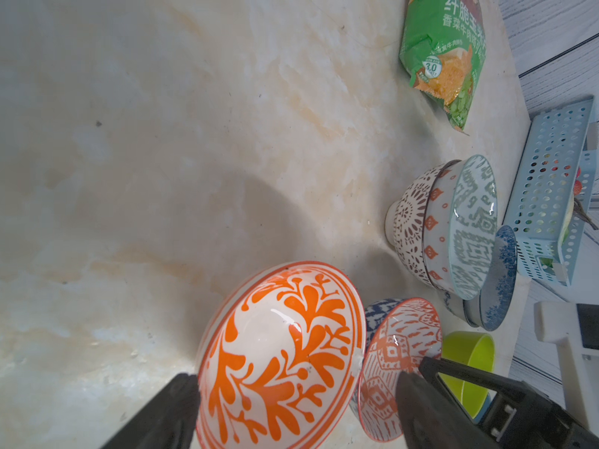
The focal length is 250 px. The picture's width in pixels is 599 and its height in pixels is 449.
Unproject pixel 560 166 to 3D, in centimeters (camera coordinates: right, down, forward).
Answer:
(46.8, -9.8, 48.1)

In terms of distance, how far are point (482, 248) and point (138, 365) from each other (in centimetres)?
31.2

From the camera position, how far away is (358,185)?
0.243 meters

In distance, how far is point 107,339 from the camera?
129 mm

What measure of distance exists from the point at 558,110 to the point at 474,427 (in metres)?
0.708

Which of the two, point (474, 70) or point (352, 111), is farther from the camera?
point (474, 70)

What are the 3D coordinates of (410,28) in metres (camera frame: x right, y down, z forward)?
(0.106, -0.175, 0.253)

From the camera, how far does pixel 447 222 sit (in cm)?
19.4

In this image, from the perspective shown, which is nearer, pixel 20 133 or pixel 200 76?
pixel 20 133

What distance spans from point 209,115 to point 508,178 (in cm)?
57.2

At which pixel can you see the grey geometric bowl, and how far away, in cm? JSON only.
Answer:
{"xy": [473, 225], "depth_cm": 27.2}

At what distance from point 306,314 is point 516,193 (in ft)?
1.776

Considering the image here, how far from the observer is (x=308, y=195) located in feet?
0.680

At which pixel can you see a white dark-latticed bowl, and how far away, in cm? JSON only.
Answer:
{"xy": [409, 229], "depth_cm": 22.0}

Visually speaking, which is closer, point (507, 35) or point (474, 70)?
point (474, 70)

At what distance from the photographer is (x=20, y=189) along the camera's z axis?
0.347 ft

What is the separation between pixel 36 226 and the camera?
109 mm

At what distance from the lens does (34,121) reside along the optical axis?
107 mm

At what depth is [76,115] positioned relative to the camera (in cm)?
11.6
